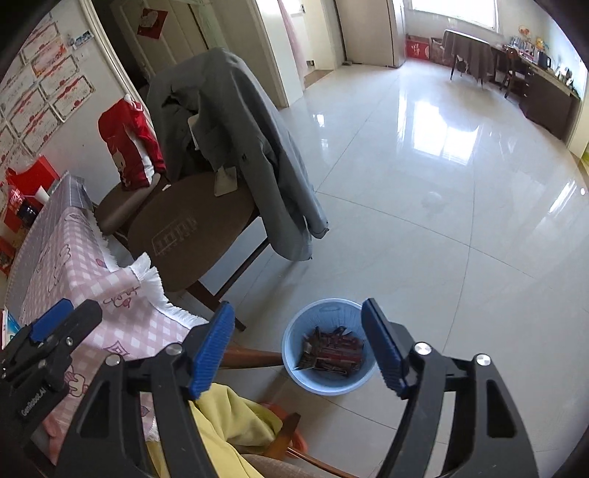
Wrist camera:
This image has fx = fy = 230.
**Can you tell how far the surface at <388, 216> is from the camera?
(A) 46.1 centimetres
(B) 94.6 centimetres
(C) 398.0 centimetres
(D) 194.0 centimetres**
(B)

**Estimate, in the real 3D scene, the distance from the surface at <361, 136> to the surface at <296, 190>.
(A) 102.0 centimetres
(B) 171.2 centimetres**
(A)

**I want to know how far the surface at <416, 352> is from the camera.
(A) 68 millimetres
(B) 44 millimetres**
(A)

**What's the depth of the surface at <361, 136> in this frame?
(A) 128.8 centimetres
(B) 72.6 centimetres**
(A)

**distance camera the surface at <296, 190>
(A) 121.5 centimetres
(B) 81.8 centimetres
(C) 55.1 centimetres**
(C)

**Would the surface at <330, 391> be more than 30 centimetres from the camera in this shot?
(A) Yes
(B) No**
(A)

